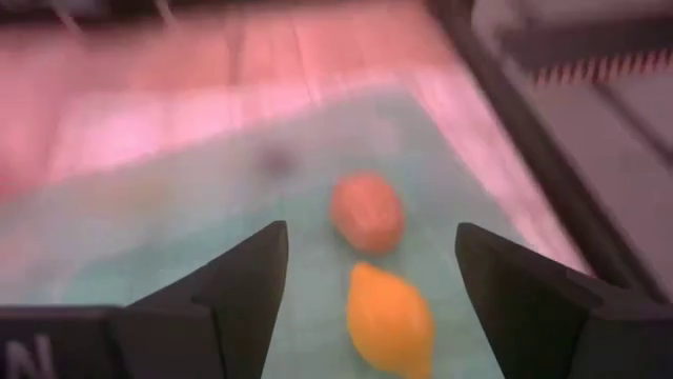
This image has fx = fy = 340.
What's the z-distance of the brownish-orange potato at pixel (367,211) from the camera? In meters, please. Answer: It's roughly 0.205 meters from the lens.
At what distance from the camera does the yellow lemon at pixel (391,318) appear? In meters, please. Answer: Estimated at 0.166 meters.
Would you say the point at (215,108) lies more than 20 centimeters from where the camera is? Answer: yes
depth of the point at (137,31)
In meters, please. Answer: Its depth is about 0.382 meters.
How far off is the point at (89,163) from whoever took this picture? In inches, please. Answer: The depth is 10.5 inches.
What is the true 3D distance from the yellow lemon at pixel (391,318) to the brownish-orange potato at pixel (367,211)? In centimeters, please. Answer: ~6.4 centimeters
